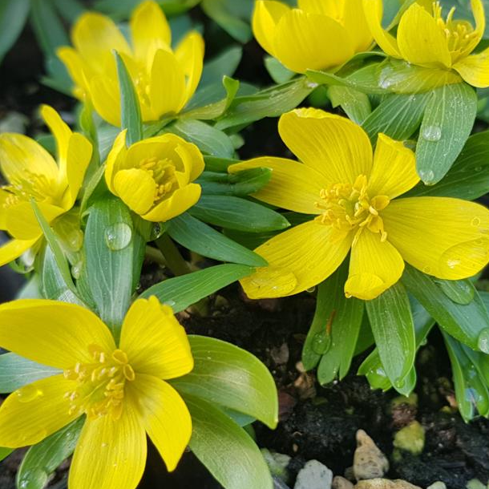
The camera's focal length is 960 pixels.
### Check whether the distance from the camera to the small pebble at x=368, y=458 is below 4 inches.
No.

### Could you estimate how far the flower center at x=99, y=383 is from the camera? Round it. Say it as you would aloud.
Five inches.

### Is the winter aconite flower at x=96, y=391 out past 4 inches from the camera?
Yes.

### i need the depth for the yellow flower at x=359, y=214
Round it. Say it as you would aloud.
Six inches.

### i need the depth for the spot at x=413, y=275
Round it. Say it as you would aloud.
Six inches.

### What depth would a depth sensor at the camera report for the spot at x=7, y=370? Round it. Say it as you would aloud.
Six inches.

### Estimate how far from the lens the yellow petal at x=47, y=331 is. Round it. Say it as you would aloud.
Five inches.

### Less than 2.6 inches from the camera: is that where the green leaf at x=112, y=260 is?
No.

